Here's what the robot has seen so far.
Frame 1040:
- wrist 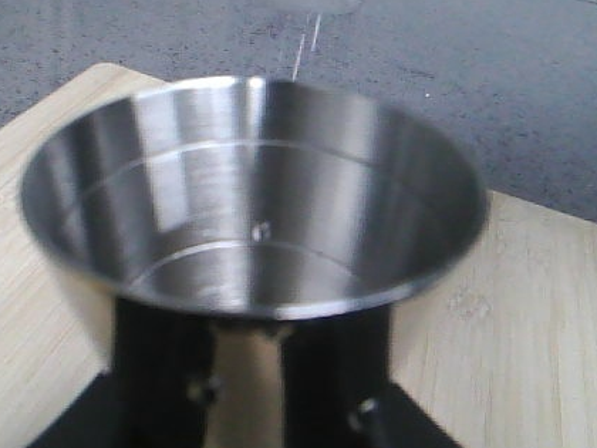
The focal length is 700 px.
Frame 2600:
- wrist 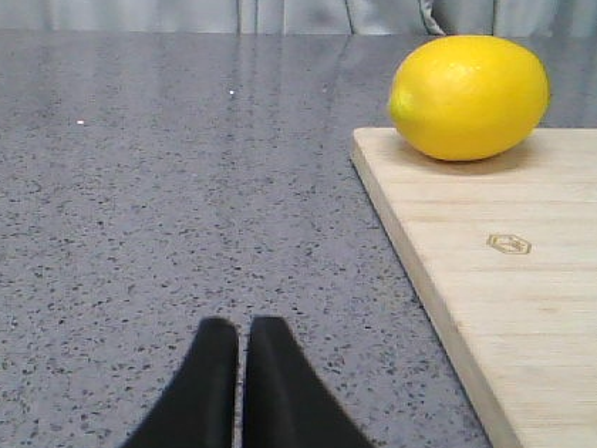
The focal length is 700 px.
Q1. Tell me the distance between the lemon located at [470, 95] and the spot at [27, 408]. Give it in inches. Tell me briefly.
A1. I'd say 9.3 in.

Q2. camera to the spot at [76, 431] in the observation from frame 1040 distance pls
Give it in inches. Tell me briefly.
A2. 3.1 in.

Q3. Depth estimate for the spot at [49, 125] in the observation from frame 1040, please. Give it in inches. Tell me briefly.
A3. I'd estimate 11.1 in.

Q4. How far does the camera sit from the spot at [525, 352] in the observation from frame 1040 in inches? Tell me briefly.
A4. That's 9.7 in.

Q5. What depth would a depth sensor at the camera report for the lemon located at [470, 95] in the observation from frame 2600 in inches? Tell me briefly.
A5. 13.3 in, roughly.

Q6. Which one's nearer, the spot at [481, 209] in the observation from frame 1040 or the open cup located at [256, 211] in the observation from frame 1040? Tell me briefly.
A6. I'd say the spot at [481, 209] in the observation from frame 1040.

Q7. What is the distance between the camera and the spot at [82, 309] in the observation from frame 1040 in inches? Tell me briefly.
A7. That's 2.7 in.

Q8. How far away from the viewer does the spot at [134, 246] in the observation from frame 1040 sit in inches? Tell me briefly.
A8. 4.2 in or so.

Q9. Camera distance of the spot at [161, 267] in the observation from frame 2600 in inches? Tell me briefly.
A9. Looks like 11.8 in.

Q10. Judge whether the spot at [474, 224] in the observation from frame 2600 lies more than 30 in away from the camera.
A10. nope

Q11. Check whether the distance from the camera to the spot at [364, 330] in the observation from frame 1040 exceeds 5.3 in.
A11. nope

